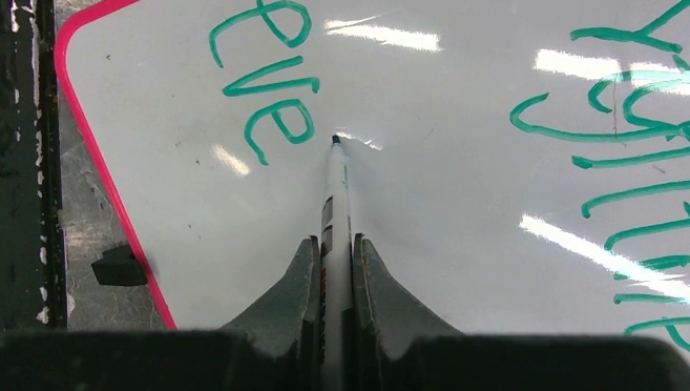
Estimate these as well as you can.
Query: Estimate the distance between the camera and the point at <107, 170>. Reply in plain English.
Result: It's 0.223 metres away.
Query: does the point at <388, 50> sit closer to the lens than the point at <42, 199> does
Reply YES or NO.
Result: YES
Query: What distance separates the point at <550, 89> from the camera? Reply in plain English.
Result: 0.161 metres or so.
